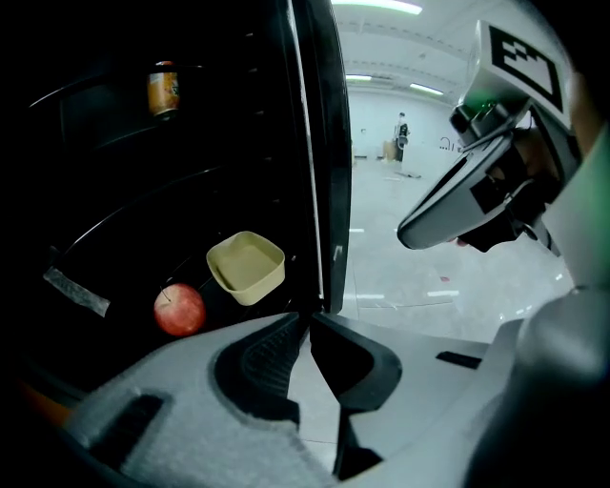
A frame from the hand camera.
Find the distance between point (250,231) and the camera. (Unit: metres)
Maybe 0.319 metres.
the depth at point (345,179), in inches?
Point (345,179) sits about 7.9 inches away.
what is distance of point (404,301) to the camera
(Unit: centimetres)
I'd estimate 44.4 centimetres.
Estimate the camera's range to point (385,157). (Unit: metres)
Around 3.661 metres.
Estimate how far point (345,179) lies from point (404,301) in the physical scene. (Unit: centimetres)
The distance is about 49.8 centimetres.
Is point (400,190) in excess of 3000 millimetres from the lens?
nope
